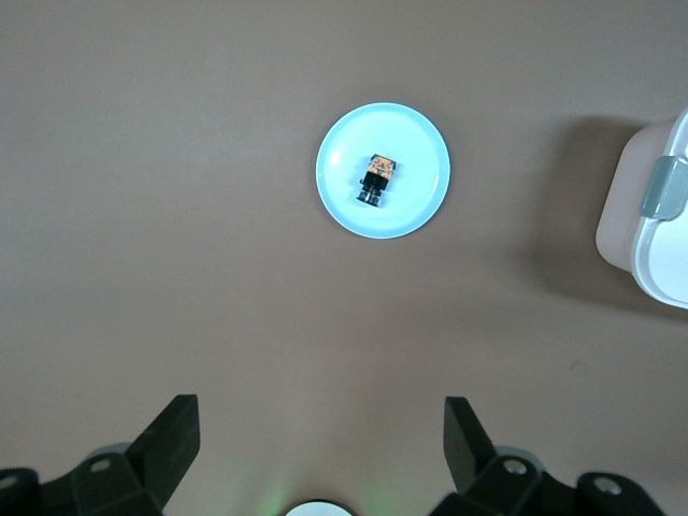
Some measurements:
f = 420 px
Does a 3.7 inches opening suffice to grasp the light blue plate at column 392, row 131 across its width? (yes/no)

No

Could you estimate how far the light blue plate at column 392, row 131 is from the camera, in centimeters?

58.2 centimeters

